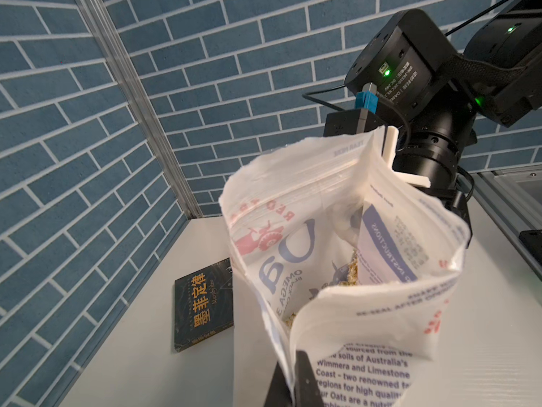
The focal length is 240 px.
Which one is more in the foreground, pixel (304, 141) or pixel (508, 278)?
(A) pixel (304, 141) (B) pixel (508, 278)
A
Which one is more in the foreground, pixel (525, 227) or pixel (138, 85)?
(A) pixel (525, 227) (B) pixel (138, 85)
A
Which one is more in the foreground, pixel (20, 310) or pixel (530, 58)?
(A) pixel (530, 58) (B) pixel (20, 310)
A
